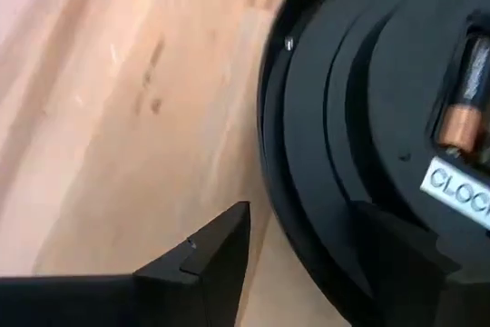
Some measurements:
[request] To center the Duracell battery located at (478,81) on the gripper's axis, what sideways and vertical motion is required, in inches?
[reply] right by 2.7 inches, up by 1.8 inches
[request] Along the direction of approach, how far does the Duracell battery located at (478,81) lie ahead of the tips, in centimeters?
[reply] 2.2 centimeters
